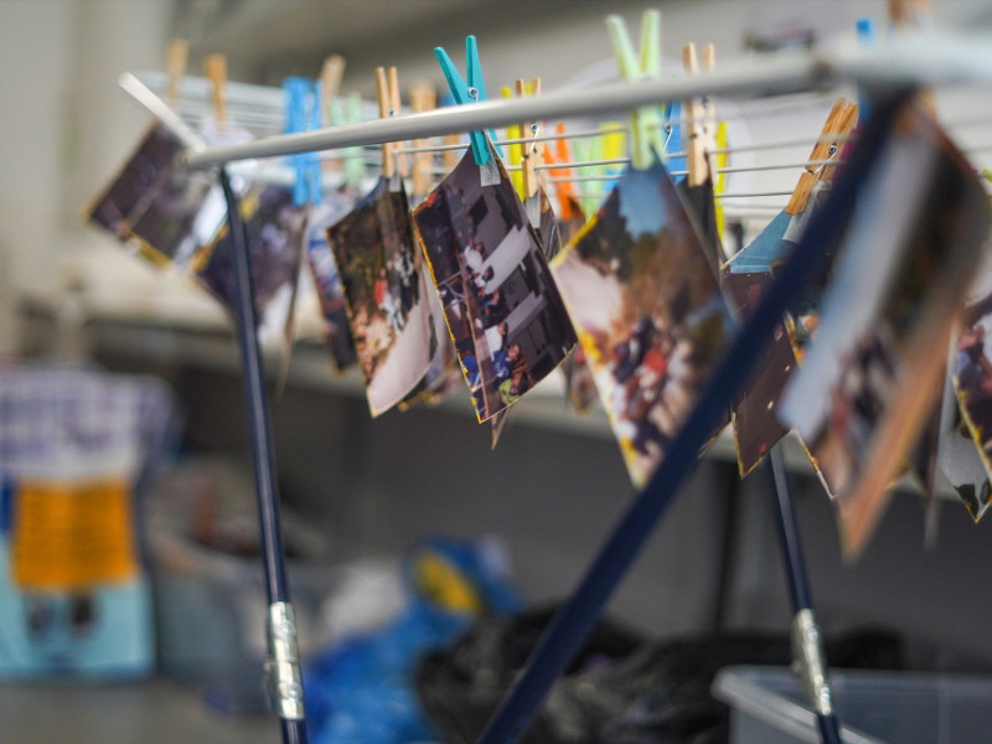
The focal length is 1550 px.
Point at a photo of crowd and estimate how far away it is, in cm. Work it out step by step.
Pixel: (644, 313)
Endpoints: (636, 171), (646, 481)
Size in pixels = sqrt((646 - 636)^2 + (481 - 171)^2) = 310 px
Physical size: about 15.3 cm
Distance = focal length * physical size / size in pixels = 1550 * 15.3 / 310 = 76.5 cm
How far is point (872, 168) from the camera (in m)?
0.63
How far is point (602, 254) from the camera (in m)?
0.78
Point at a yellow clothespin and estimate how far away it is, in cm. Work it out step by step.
Pixel: (639, 72)
Endpoints: (645, 11), (649, 166)
Size in pixels = sqrt((649 - 645)^2 + (166 - 11)^2) = 155 px
Physical size: about 7.9 cm
Distance = focal length * physical size / size in pixels = 1550 * 7.9 / 155 = 79.0 cm
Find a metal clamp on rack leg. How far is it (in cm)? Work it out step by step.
Pixel: (284, 662)
Endpoints: (279, 602), (289, 719)
Size in pixels = sqrt((289 - 279)^2 + (719 - 602)^2) = 117 px
Physical size: about 7.2 cm
Distance = focal length * physical size / size in pixels = 1550 * 7.2 / 117 = 95.4 cm
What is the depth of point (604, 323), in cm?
77.6
